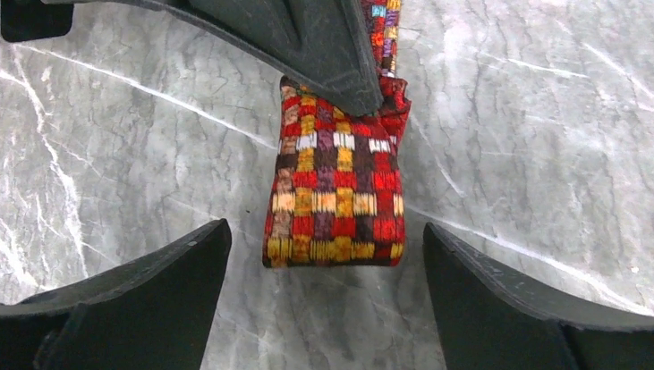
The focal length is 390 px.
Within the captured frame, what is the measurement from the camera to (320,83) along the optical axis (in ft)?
0.430

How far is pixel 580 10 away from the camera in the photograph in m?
0.161

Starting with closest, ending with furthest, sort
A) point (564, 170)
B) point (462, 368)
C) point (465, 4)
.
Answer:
point (462, 368) < point (564, 170) < point (465, 4)

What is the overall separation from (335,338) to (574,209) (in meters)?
0.105

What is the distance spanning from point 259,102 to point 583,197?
0.471 feet

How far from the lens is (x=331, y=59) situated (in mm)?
128

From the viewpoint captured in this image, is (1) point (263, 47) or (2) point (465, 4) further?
(2) point (465, 4)

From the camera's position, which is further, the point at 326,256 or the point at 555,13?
the point at 555,13

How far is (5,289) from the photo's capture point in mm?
189

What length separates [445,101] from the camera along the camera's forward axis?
16.4 cm

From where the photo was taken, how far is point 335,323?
0.501 ft

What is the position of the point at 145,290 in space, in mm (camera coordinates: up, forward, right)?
(-24, 88, -41)

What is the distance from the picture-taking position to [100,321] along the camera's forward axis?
0.072m

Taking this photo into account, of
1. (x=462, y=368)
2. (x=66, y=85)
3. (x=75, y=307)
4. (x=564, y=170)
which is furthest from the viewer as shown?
(x=66, y=85)

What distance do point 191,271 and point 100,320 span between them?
4.1 centimetres

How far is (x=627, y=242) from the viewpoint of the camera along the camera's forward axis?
0.137 metres

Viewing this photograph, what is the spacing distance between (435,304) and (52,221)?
184mm

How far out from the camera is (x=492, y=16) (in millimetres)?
169

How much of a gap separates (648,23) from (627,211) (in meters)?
0.081

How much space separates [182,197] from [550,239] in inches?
6.18

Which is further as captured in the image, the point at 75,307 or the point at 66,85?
the point at 66,85

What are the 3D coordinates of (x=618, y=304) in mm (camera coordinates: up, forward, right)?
(-43, 133, 105)

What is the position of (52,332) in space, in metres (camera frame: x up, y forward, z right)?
(-0.023, 0.061, -0.042)
